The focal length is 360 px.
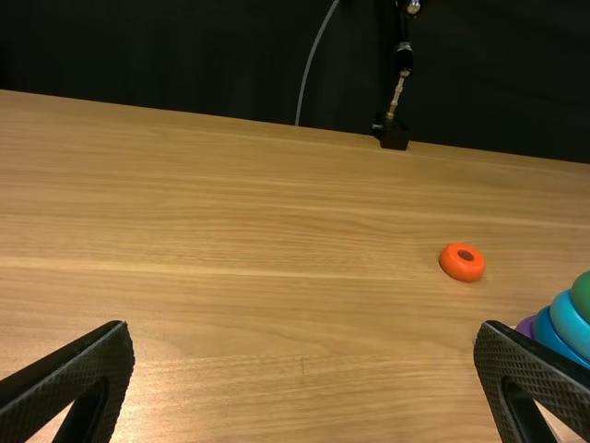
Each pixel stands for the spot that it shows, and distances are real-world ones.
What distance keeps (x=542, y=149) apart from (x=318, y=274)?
2.403ft

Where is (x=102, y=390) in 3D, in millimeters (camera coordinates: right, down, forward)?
(-38, 33, 69)

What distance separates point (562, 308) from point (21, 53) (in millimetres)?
796

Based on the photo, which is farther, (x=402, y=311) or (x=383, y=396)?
(x=402, y=311)

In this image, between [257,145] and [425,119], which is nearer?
[257,145]

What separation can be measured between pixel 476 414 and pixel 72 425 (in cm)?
25.9

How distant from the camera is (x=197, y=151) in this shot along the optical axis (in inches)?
18.65

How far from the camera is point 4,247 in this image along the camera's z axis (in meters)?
0.286

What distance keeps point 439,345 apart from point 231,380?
0.164 m

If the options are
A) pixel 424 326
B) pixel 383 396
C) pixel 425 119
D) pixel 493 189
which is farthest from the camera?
pixel 425 119

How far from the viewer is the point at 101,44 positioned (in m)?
0.591

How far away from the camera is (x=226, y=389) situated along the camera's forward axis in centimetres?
22.6

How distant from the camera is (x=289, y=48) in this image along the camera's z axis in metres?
0.621

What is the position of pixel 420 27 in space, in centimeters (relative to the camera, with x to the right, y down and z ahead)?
(22.1, -34.7, 64.5)

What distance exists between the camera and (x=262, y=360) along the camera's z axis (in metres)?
0.247

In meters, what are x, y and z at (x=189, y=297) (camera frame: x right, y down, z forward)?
(-0.084, 0.061, 0.280)

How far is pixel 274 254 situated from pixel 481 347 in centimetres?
26.6

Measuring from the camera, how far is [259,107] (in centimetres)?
67.3

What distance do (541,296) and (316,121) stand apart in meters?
0.485

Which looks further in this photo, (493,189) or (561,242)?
(493,189)

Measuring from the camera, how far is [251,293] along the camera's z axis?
295 mm

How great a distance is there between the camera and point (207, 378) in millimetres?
230

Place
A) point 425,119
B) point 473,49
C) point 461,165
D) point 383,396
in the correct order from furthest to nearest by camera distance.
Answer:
point 425,119 → point 473,49 → point 461,165 → point 383,396
